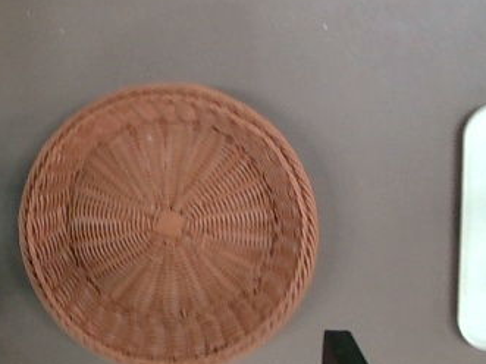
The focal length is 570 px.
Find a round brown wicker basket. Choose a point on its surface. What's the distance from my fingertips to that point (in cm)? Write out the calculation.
Where the fingertips would meet: at (159, 338), depth ≈ 16.3 cm
Round brown wicker basket: at (171, 229), depth ≈ 59.3 cm
Forward = object depth - fingertip depth = 59.3 - 16.3 = 43.0 cm
Right of the fingertips ≈ -2.0 cm
Down from the fingertips ≈ 2.4 cm
Distance = √(forward² + right² + down²) = √(43.0² + (-2.0)² + 2.4²) = 43.1 cm
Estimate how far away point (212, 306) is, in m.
0.603
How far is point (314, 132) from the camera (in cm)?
59.0
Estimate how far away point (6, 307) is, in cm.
63.2
